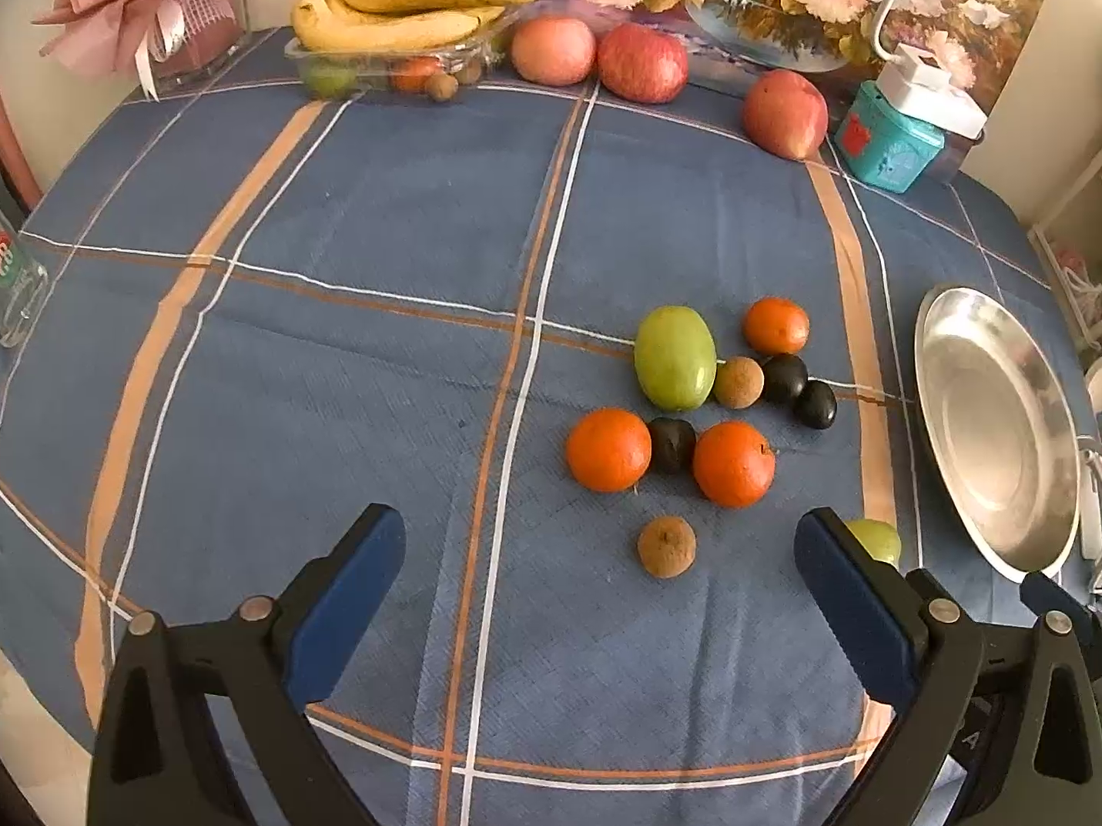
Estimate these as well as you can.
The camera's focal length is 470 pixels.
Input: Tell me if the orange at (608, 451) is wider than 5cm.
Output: No
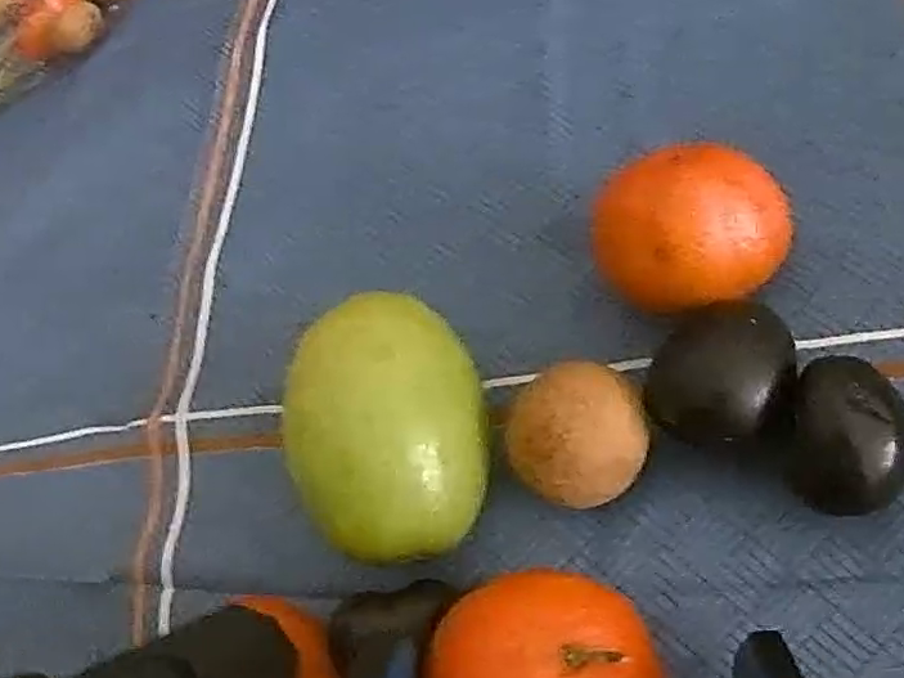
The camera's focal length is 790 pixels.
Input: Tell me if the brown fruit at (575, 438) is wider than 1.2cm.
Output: Yes
